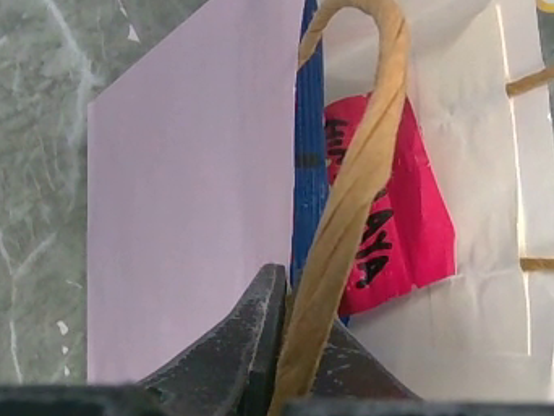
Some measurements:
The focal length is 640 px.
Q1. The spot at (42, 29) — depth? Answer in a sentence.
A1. The camera is 349mm from the spot at (42, 29).

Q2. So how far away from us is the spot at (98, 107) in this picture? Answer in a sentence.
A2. I'd say 332mm.

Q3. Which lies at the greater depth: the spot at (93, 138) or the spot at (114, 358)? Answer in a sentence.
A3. It would be the spot at (93, 138).

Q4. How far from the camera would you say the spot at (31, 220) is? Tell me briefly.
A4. About 330mm from the camera.

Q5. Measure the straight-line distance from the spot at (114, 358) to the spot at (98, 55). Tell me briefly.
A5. Estimated: 167mm.

